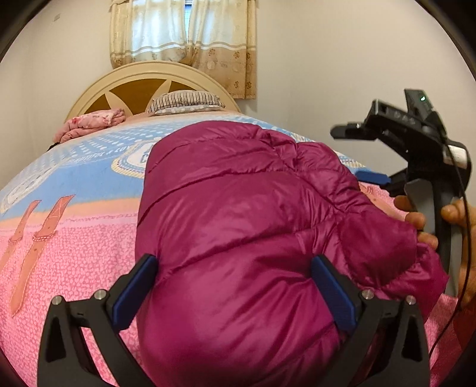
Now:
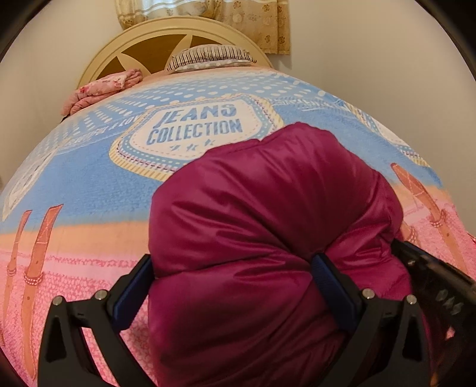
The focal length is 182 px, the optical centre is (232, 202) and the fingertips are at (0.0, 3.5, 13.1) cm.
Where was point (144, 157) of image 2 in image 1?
[139, 169]
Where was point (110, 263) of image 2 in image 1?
[119, 216]
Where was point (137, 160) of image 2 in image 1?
[134, 170]
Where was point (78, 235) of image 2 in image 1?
[92, 206]
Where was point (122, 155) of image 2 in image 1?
[122, 168]
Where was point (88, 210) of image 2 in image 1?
[100, 195]
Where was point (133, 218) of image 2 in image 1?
[136, 196]
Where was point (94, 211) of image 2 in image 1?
[105, 195]
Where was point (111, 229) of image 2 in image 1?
[119, 201]
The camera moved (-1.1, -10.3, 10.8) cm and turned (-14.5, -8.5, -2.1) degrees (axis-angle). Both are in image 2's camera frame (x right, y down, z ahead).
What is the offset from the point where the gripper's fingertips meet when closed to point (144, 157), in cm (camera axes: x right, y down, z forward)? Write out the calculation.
In image 1: (139, 169)
Lens distortion: significant, but it mostly cancels in the depth
Corrected for the turn = (139, 169) rotated by (14.5, 8.5, 2.1) degrees = (167, 119)
Parallax in y = 119 − 157 = -38 px
Pixels from centre = 119 − 202 = -83 px
Depth = (focal length × move down − pixels from centre × move ahead) / parallax = (182 × (-10.3) − (-83) × 10.8) / (-38) = (-1874.6 − (-896.4)) / (-38) = -978.2 / (-38) = 25.7 cm
Right of the camera ≈ -13.9 cm
Down from the camera ≈ -7.2 cm
Offset = (right, down, depth) − fingertips = (-13.9, -7.2, 25.7) − (0.0, 3.5, 13.1) = (-13.9, -10.7, 12.6) cm
If I closed now, would that point be between the fingertips? no
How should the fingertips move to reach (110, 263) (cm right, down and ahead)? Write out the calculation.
In image 1: (119, 216)
Lens distortion: too large to triangulate
Depth ≈ 13.8 cm
Right of the camera ≈ -11.6 cm
Down from the camera ≈ 5.8 cm
Offset = (right, down, depth) − fingertips = (-11.6, 5.8, 13.8) − (0.0, 3.5, 13.1) = (-11.6, 2.3, 0.7) cm
If I closed now, would that point be between the fingertips? no
